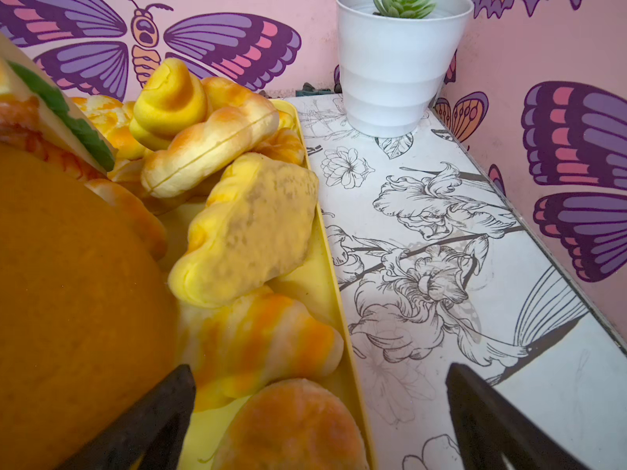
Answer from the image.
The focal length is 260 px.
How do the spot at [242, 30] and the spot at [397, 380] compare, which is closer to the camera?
The spot at [397, 380]

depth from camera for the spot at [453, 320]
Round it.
0.18 m

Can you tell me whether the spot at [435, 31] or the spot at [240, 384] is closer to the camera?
The spot at [240, 384]

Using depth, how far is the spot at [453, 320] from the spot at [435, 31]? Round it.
0.22 m

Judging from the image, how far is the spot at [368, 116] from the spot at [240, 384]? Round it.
0.27 m

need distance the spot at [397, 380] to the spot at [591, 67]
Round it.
0.28 m

